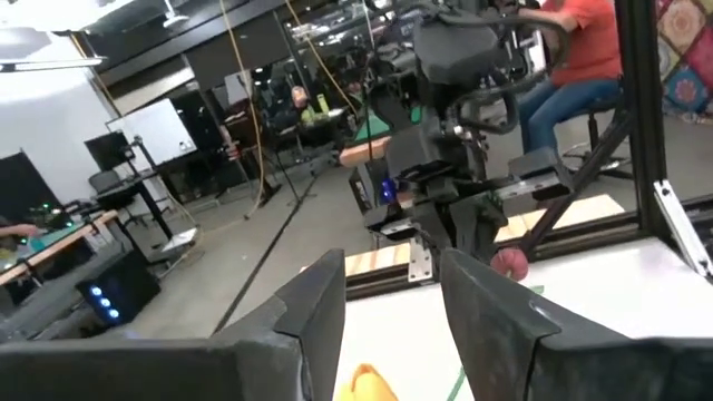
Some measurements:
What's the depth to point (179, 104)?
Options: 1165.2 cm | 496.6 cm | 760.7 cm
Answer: 496.6 cm
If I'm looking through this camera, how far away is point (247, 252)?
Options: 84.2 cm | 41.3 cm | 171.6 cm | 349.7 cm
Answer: 349.7 cm
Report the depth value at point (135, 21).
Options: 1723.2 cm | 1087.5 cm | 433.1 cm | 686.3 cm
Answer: 433.1 cm
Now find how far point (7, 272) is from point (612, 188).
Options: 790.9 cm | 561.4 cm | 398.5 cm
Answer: 398.5 cm
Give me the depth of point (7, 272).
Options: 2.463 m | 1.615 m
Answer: 2.463 m
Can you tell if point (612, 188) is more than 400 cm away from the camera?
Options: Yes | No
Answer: No
